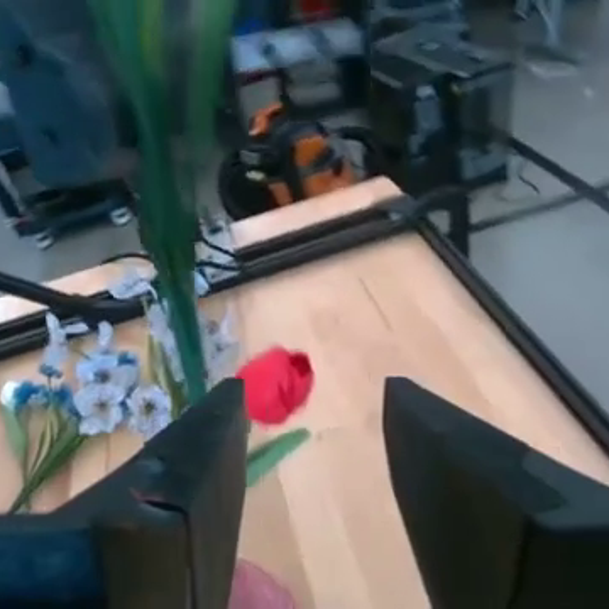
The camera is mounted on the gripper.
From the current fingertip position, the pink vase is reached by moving 2.2 centimeters left, 27.3 centimeters down and 20.8 centimeters forward.
